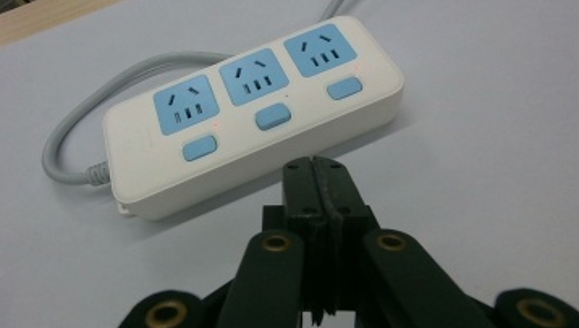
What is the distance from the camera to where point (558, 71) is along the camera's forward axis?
216 millimetres

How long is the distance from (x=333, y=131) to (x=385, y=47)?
9.0cm

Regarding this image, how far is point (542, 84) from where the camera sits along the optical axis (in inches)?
8.41

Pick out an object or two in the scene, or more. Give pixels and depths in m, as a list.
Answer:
- power strip [256,117]: 0.187 m

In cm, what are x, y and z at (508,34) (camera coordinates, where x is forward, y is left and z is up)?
(23.6, -14.7, 8.7)

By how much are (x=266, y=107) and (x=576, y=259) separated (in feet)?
0.55

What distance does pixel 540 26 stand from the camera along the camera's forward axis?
0.775 ft

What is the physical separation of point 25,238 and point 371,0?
0.28 metres

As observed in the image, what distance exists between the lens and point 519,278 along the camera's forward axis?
0.16m

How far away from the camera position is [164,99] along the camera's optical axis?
0.668ft

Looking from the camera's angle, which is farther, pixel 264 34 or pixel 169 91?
pixel 264 34

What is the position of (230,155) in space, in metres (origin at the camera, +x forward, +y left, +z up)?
(0.180, 0.030, 0.004)

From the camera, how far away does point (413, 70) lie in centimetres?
23.0

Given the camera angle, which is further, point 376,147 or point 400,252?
point 376,147

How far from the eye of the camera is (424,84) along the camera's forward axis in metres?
0.22

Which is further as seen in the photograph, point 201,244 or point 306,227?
point 201,244

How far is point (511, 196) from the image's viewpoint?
18.3cm
